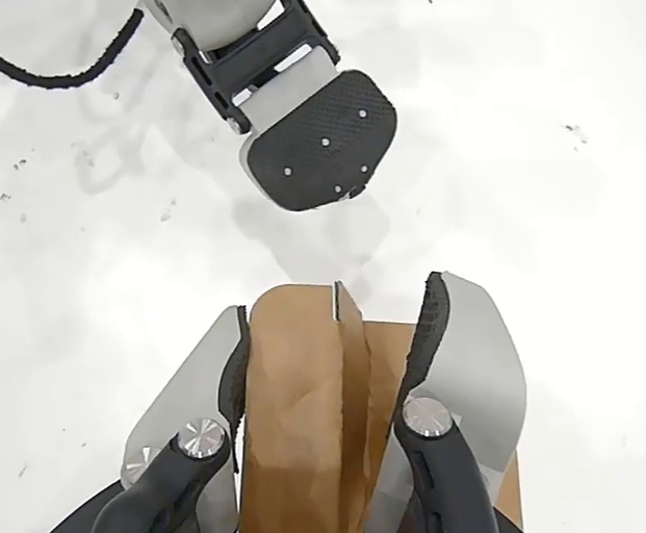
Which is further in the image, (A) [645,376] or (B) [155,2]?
(A) [645,376]

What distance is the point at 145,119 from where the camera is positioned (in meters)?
0.279

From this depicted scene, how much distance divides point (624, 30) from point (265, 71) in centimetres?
23.3

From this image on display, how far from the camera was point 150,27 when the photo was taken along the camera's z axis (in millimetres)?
301

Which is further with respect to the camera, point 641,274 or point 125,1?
point 125,1

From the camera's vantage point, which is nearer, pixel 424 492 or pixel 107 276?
pixel 424 492

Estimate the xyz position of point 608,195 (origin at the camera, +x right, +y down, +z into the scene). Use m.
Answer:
(0.145, -0.037, 0.263)

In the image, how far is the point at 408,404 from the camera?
0.084m

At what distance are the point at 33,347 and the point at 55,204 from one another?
76 mm

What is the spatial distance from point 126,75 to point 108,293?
130 mm

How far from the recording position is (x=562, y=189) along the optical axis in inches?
10.39

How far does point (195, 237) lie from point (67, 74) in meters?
0.132

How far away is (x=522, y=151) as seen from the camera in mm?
271

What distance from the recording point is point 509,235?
25.6 cm

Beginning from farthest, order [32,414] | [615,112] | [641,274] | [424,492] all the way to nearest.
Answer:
[615,112], [641,274], [32,414], [424,492]

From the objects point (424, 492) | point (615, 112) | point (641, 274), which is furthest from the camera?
point (615, 112)

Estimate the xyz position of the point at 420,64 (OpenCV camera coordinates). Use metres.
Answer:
(0.053, -0.114, 0.290)

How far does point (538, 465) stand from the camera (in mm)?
219

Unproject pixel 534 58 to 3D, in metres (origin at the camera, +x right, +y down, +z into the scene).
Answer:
(0.117, -0.117, 0.291)

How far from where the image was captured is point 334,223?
25.8 cm

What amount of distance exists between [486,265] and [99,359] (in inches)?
7.59

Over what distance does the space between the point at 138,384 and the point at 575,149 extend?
25.3 centimetres

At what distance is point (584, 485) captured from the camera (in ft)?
0.708
